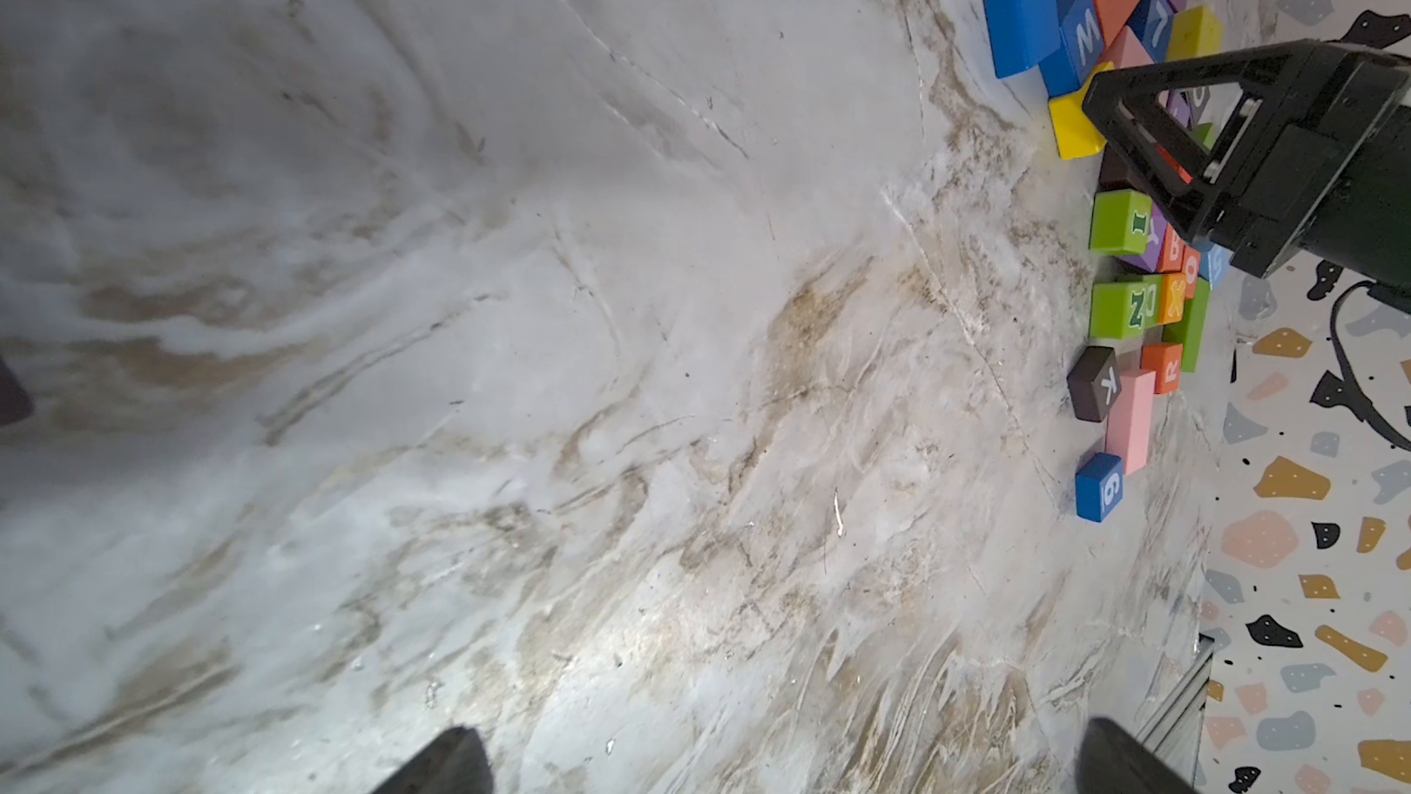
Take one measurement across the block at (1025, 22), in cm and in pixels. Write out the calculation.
Actual span ≈ 2.9 cm
Edges: (988, 28), (1057, 17)
Apparent span = √((1057 - 988)² + (28 - 17)²) = 70 px
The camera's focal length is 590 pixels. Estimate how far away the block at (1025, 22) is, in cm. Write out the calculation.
Distance from the camera = focal length · actual span / apparent span = 590 · 2.9 / 70 = 24.4 cm
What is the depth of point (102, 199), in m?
0.102
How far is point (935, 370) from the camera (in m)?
0.255
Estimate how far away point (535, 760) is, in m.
0.171
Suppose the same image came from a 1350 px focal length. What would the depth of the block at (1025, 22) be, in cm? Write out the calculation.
Distance from the camera = focal length · actual span / apparent span = 1350 · 2.9 / 70 = 55.9 cm
